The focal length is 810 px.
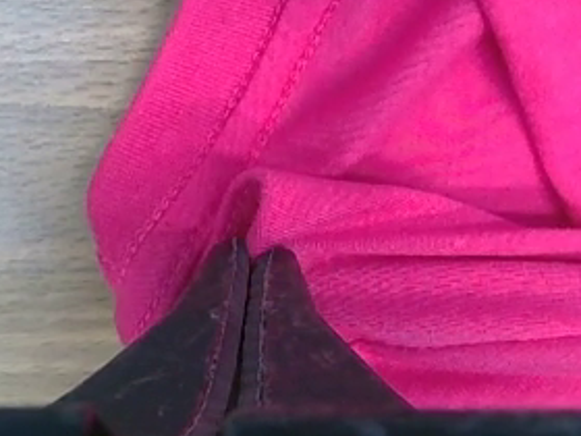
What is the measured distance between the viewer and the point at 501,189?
17.0cm

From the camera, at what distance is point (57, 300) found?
168 mm

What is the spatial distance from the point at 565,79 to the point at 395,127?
0.117ft

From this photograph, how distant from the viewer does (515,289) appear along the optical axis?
0.17 metres

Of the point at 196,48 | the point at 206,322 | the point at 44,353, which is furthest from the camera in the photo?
the point at 44,353

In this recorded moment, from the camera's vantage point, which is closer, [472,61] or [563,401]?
[472,61]

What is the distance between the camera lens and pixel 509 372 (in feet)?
0.59

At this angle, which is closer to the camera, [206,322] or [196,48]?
[206,322]

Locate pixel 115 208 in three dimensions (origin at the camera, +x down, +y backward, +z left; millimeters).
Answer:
(-2, -157, 34)

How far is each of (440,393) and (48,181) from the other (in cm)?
9.4

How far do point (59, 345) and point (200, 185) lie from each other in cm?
4.8

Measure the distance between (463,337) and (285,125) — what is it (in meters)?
0.06

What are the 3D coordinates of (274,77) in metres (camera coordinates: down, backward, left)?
(-0.027, -0.153, 0.003)

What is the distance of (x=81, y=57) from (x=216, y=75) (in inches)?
1.02

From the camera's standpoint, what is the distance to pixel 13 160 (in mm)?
157

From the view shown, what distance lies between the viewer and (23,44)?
15.0 cm

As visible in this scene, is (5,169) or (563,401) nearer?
(5,169)

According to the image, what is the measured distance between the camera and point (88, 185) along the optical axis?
0.527 feet

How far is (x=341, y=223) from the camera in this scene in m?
0.16

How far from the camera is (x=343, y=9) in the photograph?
152mm

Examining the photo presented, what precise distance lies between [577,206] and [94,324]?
105mm

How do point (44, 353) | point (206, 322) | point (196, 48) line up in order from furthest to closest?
point (44, 353), point (196, 48), point (206, 322)

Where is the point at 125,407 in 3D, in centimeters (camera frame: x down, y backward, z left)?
(1.8, -7.8, 1.6)
